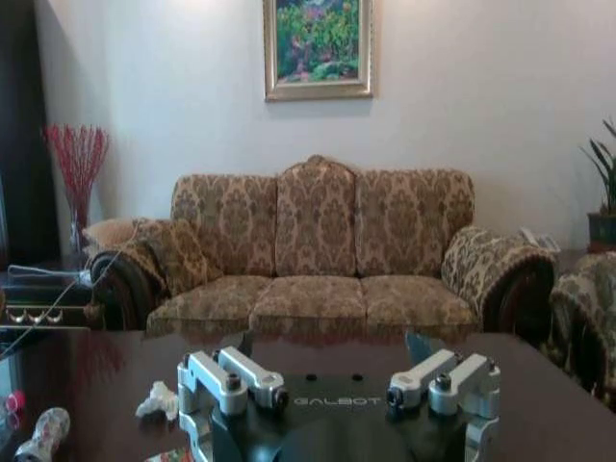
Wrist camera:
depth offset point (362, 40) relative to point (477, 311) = 0.8 metres
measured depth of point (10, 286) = 1.7 metres
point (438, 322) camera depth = 1.4 metres
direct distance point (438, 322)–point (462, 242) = 0.6 metres
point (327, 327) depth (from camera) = 1.4 metres
